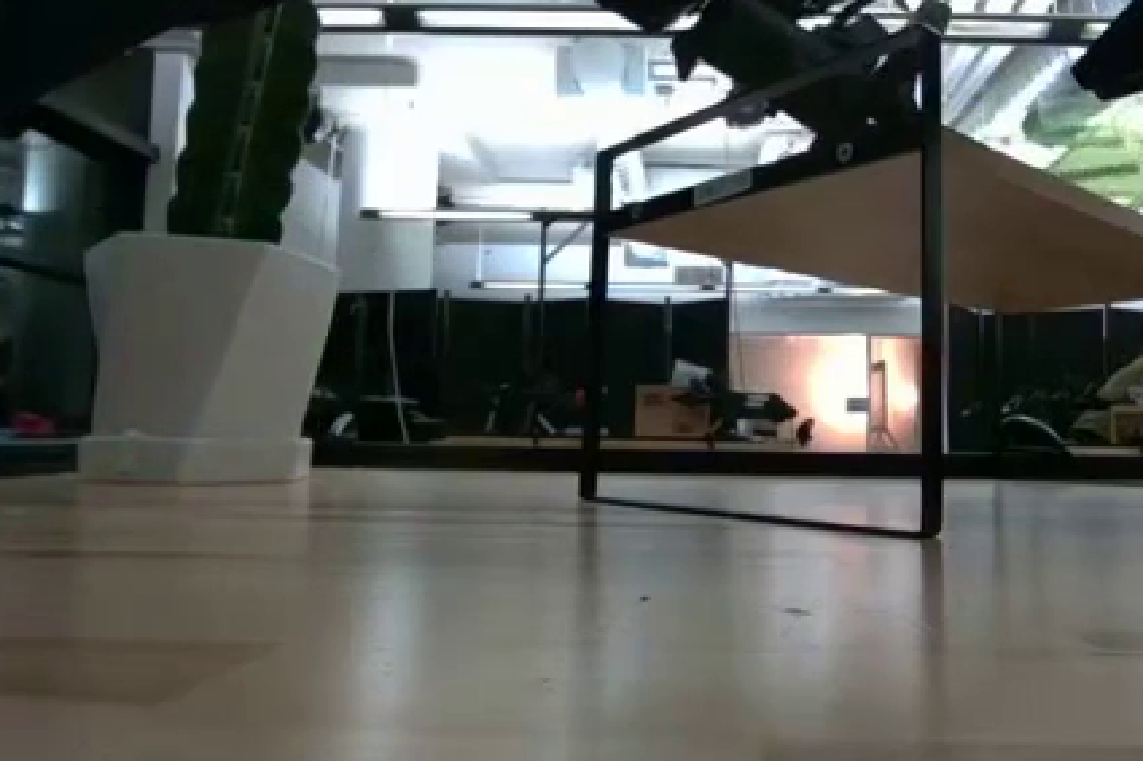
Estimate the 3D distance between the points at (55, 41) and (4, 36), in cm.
2.0
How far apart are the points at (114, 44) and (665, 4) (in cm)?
31.7
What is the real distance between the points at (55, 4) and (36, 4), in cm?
0.8
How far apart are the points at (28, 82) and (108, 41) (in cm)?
4.2
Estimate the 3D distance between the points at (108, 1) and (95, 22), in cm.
1.3
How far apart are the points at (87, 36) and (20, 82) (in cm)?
3.8
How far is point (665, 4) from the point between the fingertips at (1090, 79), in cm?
30.5
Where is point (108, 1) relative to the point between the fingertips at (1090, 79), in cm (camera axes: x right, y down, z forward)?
-45.7, -5.9, 6.5
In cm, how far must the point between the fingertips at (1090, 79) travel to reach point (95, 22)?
46.8
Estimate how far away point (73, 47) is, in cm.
43.1
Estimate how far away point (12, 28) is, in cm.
41.7
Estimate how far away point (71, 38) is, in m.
0.43
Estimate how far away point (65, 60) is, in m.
0.44
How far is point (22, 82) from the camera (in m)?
0.43
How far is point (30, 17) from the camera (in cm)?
42.1
